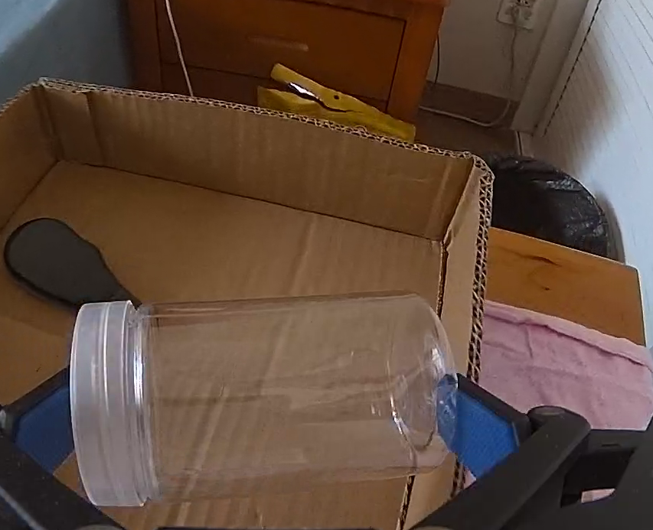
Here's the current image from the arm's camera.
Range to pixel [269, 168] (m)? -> approximately 0.296 m
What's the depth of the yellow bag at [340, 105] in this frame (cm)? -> approximately 81.9 cm
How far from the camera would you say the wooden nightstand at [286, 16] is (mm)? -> approximately 756 mm
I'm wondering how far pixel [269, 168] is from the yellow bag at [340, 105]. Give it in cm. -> approximately 55.6 cm
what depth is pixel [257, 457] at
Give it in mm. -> approximately 112 mm
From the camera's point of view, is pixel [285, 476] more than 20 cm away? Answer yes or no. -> no
